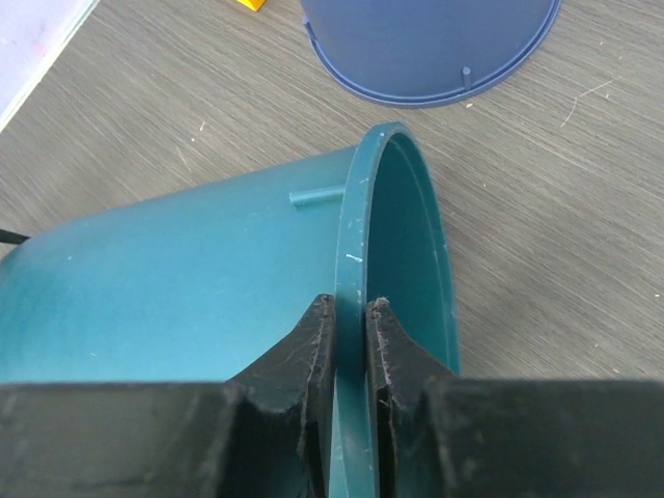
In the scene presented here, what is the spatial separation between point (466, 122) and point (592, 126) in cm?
10.3

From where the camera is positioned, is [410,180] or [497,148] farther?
[497,148]

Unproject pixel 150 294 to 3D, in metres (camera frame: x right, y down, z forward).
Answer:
(-0.071, 0.018, 0.180)

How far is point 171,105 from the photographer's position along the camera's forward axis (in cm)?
49.9

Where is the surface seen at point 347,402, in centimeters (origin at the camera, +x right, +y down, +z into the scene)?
(0.5, 4.6, 13.4)

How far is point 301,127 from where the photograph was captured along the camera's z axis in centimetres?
44.2

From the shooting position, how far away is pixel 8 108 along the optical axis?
0.59 meters

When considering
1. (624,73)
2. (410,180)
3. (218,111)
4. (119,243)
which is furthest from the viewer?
(218,111)

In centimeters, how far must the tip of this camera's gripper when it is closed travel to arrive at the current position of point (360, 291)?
0.9

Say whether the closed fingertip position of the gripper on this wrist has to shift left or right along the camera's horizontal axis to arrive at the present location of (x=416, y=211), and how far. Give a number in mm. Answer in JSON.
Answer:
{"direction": "right", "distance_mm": 44}

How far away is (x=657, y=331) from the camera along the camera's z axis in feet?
1.02

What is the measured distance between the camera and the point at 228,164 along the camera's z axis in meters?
0.46

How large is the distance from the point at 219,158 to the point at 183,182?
4.6cm

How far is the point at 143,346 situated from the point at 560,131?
0.35 meters

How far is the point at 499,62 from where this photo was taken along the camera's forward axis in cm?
37.2

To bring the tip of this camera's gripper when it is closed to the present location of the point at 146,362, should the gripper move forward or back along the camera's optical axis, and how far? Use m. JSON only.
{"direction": "forward", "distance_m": 0.019}

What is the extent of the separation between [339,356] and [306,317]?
2.4 centimetres

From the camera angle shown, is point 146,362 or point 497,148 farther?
point 497,148

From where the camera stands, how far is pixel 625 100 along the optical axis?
0.35 m

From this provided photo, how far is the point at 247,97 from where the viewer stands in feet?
1.54

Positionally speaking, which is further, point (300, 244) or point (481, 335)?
point (481, 335)

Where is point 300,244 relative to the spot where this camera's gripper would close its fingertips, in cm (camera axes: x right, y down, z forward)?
(-1.8, -2.2, 1.4)

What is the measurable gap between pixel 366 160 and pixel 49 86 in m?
0.55

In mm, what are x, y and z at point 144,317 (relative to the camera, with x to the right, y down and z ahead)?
(-72, 27, 176)

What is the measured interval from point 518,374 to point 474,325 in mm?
49

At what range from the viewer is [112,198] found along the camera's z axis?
19.63 inches

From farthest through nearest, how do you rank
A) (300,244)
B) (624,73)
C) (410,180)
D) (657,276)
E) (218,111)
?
(218,111) > (624,73) > (657,276) > (410,180) > (300,244)
